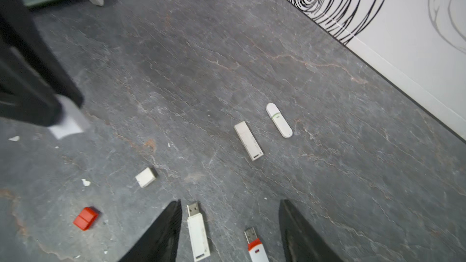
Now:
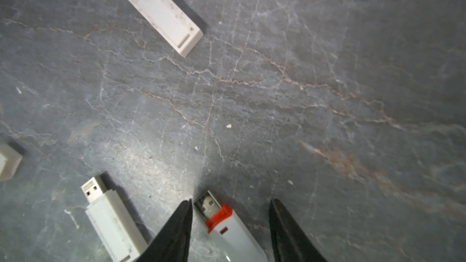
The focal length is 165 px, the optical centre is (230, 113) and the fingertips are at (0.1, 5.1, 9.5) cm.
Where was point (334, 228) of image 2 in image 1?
out of view
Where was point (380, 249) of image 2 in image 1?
out of view
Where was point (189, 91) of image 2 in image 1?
[251, 176]
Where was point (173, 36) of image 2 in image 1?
[252, 152]
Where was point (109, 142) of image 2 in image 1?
[206, 186]
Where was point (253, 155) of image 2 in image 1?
[274, 216]
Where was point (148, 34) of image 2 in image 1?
[239, 145]
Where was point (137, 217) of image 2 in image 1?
[209, 234]
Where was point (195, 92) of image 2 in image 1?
[254, 177]
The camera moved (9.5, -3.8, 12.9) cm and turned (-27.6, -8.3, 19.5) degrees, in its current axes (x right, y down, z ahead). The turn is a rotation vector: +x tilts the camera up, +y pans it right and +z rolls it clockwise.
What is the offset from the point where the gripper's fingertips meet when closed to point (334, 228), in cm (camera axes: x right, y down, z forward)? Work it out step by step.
Same point in image 1: out of view, so can't triangulate
Depth by eye ≈ 9.3 cm
Right of the camera ≈ 5.9 cm
Down from the camera ≈ 6.0 cm
From the fingertips = (right, down, depth) − fingertips = (5.9, 6.0, 9.3) − (0.1, 5.1, 9.5) = (5.8, 0.9, -0.2) cm
Would closing now pinch that exact spot? no
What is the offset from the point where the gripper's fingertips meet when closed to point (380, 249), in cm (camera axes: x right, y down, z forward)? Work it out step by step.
Same point in image 1: out of view, so can't triangulate
Depth by eye ≈ 9.0 cm
Right of the camera ≈ 8.3 cm
Down from the camera ≈ 6.9 cm
From the fingertips = (right, down, depth) − fingertips = (8.3, 6.9, 9.0) − (0.1, 5.1, 9.5) = (8.2, 1.8, -0.5) cm
Would closing now pinch that exact spot? no
